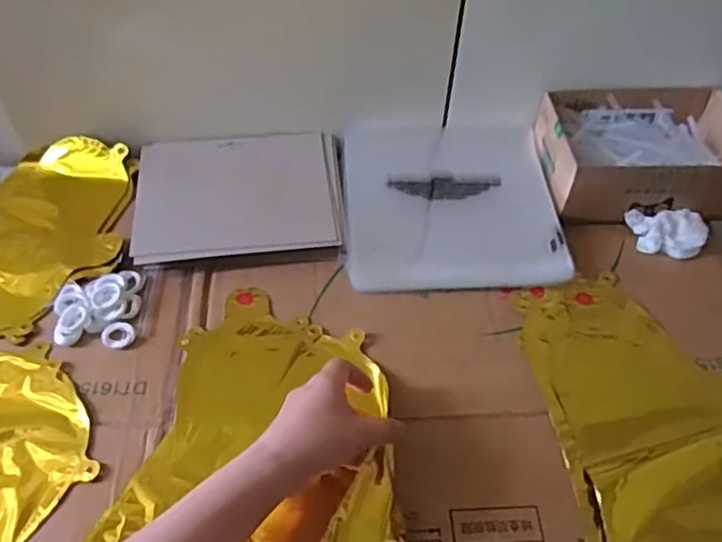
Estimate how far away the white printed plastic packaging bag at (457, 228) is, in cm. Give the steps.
Edge pixels: (344, 212), (557, 213)
Actual size ≈ 21.2 cm
Size in the image = sqrt((557 - 344)^2 + (213 - 212)^2) = 213 px
Focal length ≈ 630 px
Depth = focal length * actual size / size in the image = 630 * 21.2 / 213 = 62.7 cm
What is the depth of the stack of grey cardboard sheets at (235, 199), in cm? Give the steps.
Edge pixels: (134, 205), (341, 189)
Actual size ≈ 20.7 cm
Size in the image = sqrt((341 - 134)^2 + (205 - 189)^2) = 208 px
Depth = focal length * actual size / size in the image = 630 * 20.7 / 208 = 62.7 cm
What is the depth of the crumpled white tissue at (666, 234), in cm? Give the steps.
Edge pixels: (626, 225), (708, 226)
Actual size ≈ 7.8 cm
Size in the image = sqrt((708 - 626)^2 + (226 - 225)^2) = 82 px
Depth = focal length * actual size / size in the image = 630 * 7.8 / 82 = 59.9 cm
